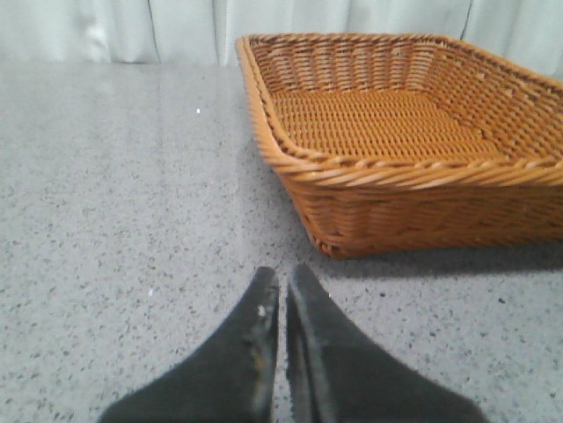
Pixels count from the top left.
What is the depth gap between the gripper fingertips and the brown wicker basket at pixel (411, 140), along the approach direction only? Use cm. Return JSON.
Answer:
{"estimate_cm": 26.1}
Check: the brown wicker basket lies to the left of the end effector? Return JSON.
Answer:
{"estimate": false}
